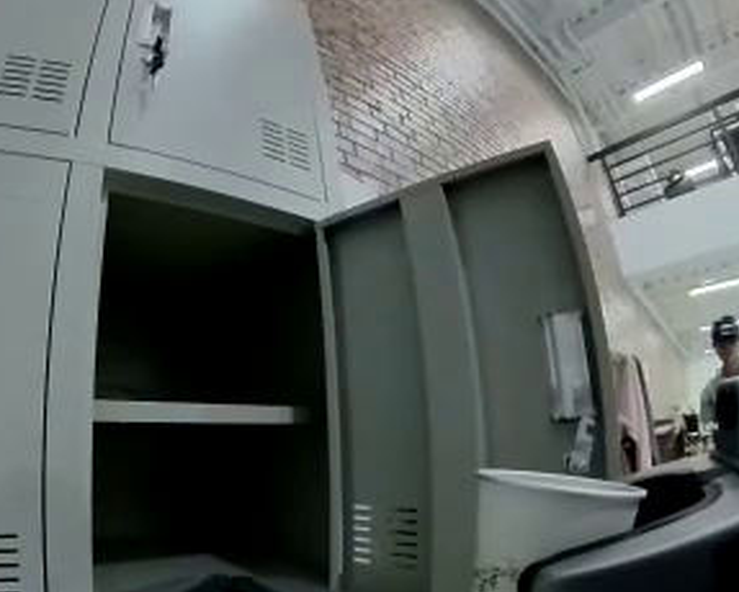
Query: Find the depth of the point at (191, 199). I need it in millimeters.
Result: ~369 mm
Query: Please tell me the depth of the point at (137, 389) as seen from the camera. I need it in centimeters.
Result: ~58.4 cm
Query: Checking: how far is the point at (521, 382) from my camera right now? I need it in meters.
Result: ~0.346 m
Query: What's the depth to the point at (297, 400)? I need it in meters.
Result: ~0.465 m
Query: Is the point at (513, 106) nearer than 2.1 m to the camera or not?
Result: no
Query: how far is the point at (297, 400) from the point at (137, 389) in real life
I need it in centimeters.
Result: ~33.9 cm
